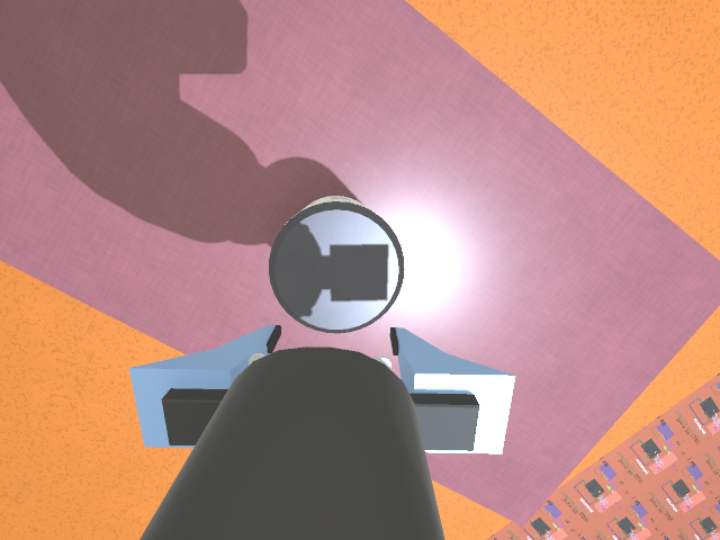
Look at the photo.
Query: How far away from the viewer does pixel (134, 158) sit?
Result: approx. 10.4 in
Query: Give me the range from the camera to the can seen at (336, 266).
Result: approx. 7.2 in
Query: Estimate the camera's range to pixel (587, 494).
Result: approx. 45.9 in
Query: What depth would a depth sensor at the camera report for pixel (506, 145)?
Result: approx. 11.1 in
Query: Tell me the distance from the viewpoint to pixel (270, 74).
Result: approx. 10.1 in
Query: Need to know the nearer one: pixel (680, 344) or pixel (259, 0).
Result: pixel (259, 0)
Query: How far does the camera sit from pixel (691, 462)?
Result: approx. 45.9 in
